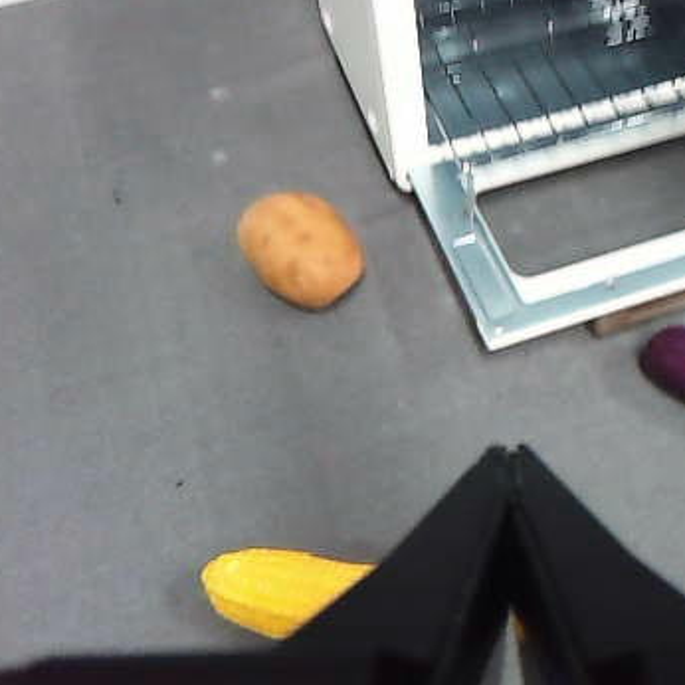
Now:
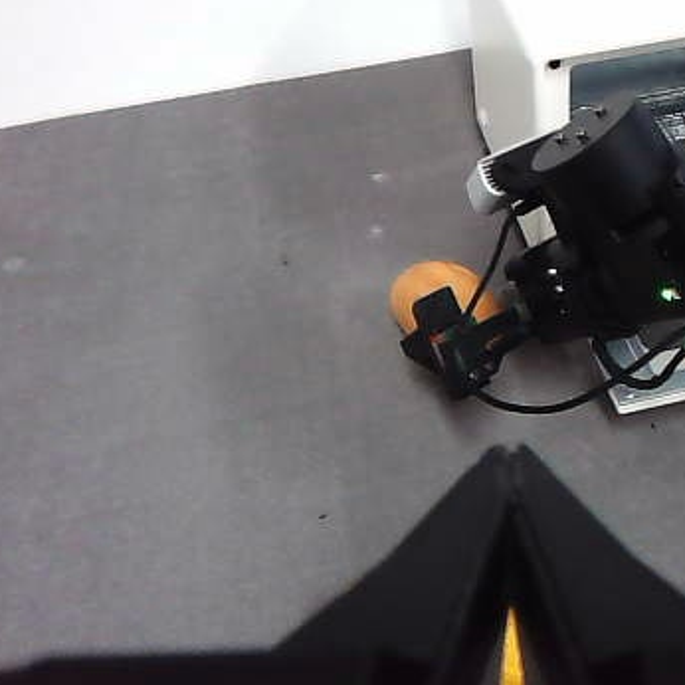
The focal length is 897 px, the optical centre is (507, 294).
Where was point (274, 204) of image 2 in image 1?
[100, 133]
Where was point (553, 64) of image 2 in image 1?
out of view
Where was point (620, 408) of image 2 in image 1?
[491, 343]
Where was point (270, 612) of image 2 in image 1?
[128, 594]
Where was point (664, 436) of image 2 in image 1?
[537, 366]
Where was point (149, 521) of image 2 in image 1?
out of view
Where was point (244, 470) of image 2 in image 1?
[88, 440]
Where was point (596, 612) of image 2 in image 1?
on the gripper
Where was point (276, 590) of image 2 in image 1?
[133, 570]
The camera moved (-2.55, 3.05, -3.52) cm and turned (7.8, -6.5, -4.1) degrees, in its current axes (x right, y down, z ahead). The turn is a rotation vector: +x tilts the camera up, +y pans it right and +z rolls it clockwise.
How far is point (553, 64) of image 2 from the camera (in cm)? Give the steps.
In image 1: out of view, so can't triangulate
Depth by eye: about 54.1 cm
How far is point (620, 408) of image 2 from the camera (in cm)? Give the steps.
In image 1: (491, 343)
Lens distortion: small
Without the rotation = (491, 343) rotated by (-7.8, 6.5, 4.1) degrees = (586, 470)
Disparity in y = 470 - 408 = 62 px
Pixels from centre = 470 - 294 = 176 px
Depth = (focal length * move down - pixels from centre * move ahead) / disparity = (897 * 3.05 - 176 * (-3.52)) / 62 = (2735.85 - (-619.52)) / 62 = 3355.37 / 62 = 54.1 cm
